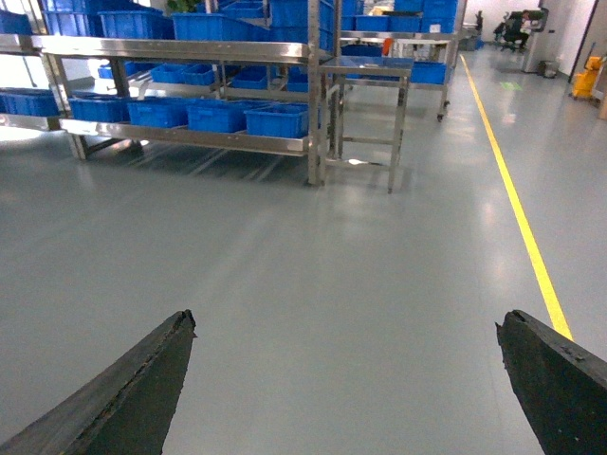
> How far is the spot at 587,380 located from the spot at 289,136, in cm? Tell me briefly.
The distance from the spot at 587,380 to the spot at 289,136 is 239.5 centimetres.
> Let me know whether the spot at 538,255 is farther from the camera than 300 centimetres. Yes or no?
no
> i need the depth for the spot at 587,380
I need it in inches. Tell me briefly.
The distance between the lens and the spot at 587,380 is 2.9 inches.
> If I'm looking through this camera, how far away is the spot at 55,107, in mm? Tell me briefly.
The estimated depth of the spot at 55,107 from the camera is 2947 millimetres.
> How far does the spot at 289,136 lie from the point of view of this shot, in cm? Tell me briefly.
The spot at 289,136 has a depth from the camera of 237.5 centimetres.
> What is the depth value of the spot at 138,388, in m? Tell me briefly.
Measured from the camera, the spot at 138,388 is 0.074 metres away.
